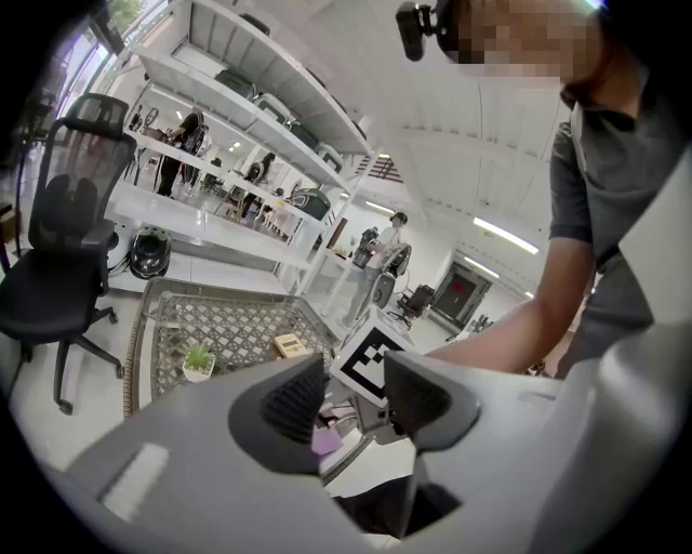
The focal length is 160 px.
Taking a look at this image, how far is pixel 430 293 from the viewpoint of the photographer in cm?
365.5

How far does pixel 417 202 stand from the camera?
3.532 metres

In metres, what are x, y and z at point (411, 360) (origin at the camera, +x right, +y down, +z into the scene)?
(0.033, 0.044, 0.075)

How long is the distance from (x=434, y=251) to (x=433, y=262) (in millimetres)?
331

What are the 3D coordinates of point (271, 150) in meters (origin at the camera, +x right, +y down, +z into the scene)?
(-0.709, -1.171, 1.220)

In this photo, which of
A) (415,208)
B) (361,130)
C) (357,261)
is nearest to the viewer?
(361,130)

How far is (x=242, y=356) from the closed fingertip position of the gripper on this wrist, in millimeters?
390

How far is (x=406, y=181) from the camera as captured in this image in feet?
9.308

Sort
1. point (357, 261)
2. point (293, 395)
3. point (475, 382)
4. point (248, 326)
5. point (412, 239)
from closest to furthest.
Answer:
1. point (475, 382)
2. point (293, 395)
3. point (248, 326)
4. point (357, 261)
5. point (412, 239)

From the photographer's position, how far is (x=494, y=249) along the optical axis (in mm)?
3438

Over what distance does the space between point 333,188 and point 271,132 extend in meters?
0.892

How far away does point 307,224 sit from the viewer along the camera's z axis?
1.847 meters

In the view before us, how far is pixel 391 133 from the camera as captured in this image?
1.881 meters

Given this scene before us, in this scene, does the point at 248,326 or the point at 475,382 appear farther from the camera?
the point at 248,326

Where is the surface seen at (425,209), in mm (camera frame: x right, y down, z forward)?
(1977, -1676, 3714)

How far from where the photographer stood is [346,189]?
140.0 centimetres

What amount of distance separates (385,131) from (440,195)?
6.418 ft

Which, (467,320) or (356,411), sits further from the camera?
(467,320)

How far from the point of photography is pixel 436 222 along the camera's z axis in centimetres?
434.5

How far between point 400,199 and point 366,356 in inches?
187.99

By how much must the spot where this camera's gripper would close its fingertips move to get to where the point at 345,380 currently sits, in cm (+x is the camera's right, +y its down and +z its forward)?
(-1.0, 3.9, 1.8)

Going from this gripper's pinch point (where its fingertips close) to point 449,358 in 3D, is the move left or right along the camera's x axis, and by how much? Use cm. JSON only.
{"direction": "right", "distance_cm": 10.9}

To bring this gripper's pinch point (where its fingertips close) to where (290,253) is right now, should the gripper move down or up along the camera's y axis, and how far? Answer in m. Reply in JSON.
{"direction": "up", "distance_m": 0.284}

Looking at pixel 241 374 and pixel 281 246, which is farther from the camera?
pixel 281 246

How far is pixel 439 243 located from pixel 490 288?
2592 millimetres

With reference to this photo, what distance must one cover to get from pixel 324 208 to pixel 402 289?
397.2cm

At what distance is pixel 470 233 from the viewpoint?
11.927 ft
